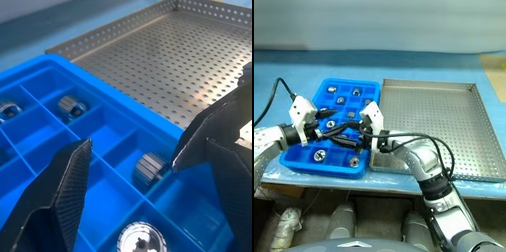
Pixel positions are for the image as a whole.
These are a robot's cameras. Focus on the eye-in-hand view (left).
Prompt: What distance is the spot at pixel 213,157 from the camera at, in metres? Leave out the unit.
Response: 0.097

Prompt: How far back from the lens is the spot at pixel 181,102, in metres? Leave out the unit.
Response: 0.302

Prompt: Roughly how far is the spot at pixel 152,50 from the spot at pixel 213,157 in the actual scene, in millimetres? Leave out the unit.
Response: 364

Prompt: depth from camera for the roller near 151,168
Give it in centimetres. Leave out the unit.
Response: 18.5

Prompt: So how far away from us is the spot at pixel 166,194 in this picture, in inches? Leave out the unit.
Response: 7.7

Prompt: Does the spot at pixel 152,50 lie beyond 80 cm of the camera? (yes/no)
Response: No.

